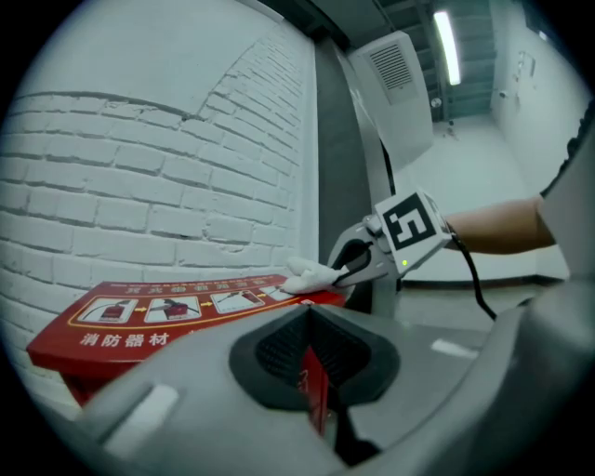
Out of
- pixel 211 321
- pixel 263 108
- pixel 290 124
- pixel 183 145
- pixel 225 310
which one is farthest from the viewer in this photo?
pixel 290 124

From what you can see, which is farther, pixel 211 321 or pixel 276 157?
pixel 276 157

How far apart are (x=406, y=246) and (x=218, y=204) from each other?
0.38 meters

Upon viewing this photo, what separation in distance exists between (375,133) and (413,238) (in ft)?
2.69

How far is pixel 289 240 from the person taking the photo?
0.47 metres

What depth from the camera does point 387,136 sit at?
206.3cm

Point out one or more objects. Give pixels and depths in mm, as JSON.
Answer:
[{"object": "cloth", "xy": [306, 274], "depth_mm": 206}]

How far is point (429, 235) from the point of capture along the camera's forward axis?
0.12 meters

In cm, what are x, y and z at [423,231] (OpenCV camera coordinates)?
(12.7, -0.5, 12.0)

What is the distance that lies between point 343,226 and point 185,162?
48.3 centimetres

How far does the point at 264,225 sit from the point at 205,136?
30.2 cm

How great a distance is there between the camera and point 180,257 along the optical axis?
249mm

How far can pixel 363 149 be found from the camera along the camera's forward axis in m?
0.42

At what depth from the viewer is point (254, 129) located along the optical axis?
388 millimetres

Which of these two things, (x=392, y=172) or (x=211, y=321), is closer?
(x=211, y=321)

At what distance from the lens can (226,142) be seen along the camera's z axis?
12.84 inches

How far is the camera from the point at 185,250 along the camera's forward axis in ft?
0.84

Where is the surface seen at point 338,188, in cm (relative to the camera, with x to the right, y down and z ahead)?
(13.2, -17.1, 48.0)
